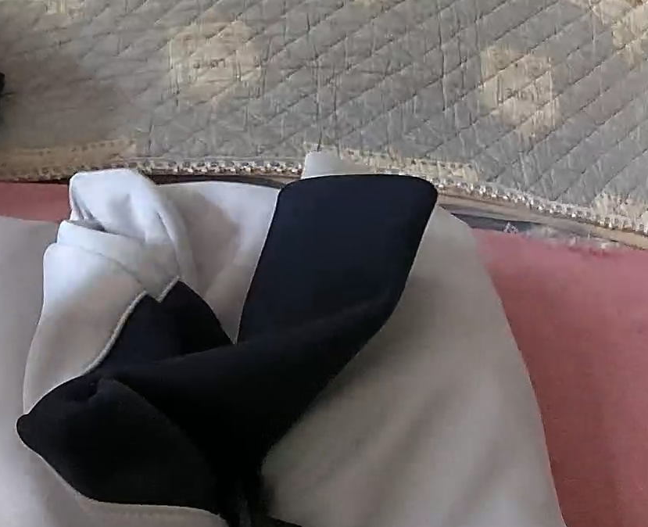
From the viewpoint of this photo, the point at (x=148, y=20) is 15.4 in away.
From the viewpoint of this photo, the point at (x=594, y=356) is 10.2 in away.
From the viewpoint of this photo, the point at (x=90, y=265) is 5.2 in away.
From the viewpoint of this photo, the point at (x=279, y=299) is 5.2 in away.
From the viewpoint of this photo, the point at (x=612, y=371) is 9.8 in away.
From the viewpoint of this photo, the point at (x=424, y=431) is 4.3 in away.
